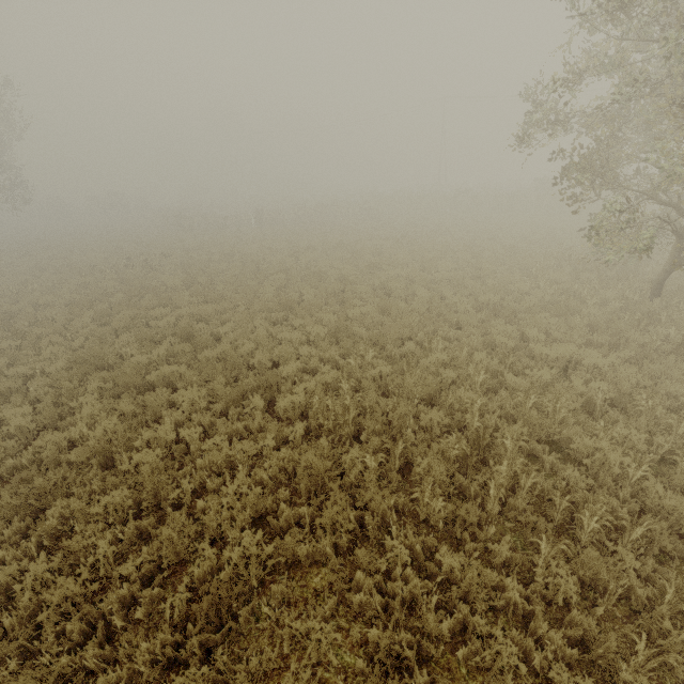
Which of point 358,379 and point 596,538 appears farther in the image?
point 358,379

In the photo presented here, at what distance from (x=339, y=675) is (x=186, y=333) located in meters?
9.74

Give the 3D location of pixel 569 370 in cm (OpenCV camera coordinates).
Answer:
(533, 66, 802)

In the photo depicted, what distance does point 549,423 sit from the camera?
631 centimetres

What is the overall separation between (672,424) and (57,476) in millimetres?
10302

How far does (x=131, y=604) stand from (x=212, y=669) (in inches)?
61.6

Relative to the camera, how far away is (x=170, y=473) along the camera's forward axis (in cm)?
558

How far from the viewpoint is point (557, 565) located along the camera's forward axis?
419cm

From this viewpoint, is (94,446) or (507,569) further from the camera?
(94,446)

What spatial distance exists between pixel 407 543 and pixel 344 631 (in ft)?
4.01

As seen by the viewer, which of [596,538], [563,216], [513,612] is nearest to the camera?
[513,612]

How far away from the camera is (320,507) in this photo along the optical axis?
5395mm

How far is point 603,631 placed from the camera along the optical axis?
11.6 ft

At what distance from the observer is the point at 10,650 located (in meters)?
3.82

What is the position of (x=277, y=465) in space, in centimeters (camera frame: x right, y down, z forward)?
(-112, 214, 593)

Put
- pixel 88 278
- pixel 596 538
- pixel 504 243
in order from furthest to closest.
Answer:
pixel 504 243, pixel 88 278, pixel 596 538

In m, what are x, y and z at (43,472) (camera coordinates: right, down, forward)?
(-5.40, 2.37, 6.19)

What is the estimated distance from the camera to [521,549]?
15.1 feet

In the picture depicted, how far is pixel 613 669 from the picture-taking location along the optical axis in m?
3.39

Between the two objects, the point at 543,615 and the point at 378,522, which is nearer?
the point at 543,615

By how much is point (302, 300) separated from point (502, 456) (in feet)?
32.9
